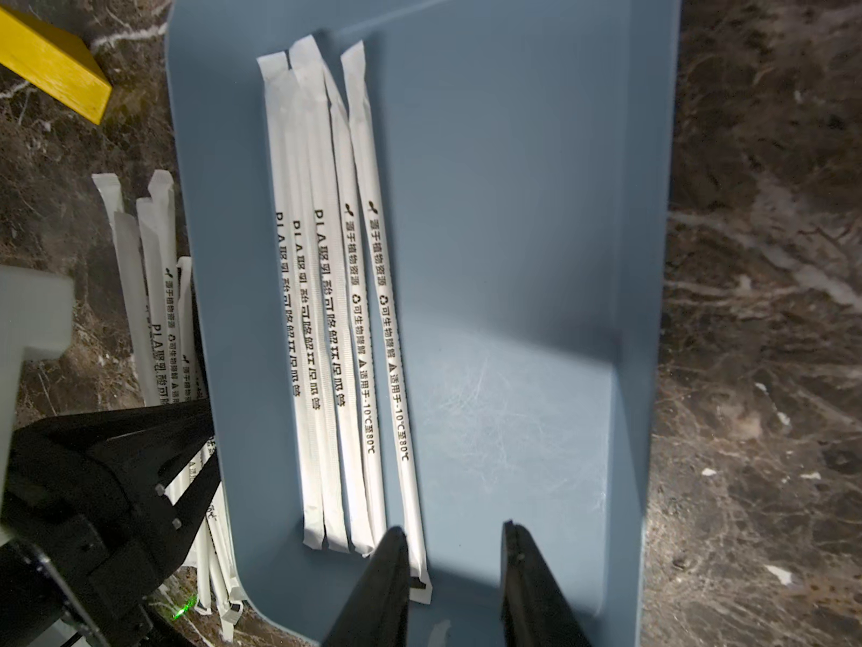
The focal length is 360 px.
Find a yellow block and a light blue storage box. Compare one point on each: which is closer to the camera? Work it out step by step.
Yellow block: at (41, 52), depth ≈ 21.3 cm
Light blue storage box: at (522, 95), depth ≈ 13.7 cm
Comparison: 13.7 < 21.3
Answer: light blue storage box
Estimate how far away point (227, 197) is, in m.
0.17
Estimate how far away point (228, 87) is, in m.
0.17
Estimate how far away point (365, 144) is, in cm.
15.4
